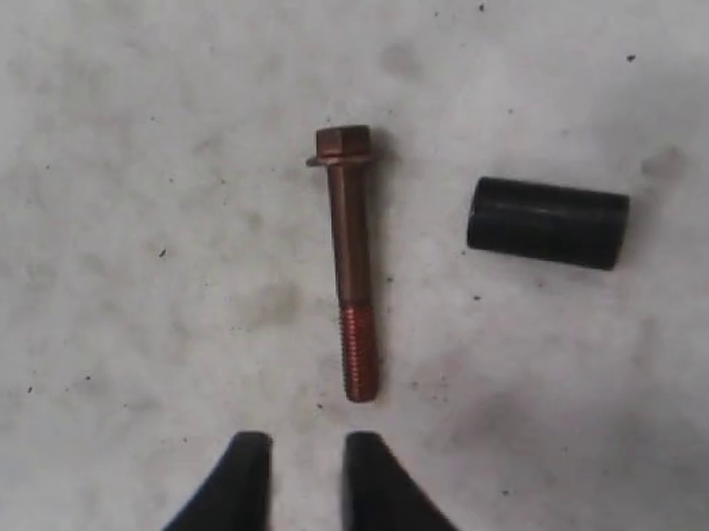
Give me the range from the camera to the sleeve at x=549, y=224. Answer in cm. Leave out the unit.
15.2
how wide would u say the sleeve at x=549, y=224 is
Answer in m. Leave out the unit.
0.017
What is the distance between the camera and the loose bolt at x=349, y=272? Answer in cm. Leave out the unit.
17.4
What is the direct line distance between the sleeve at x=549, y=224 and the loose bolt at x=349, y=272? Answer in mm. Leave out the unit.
50
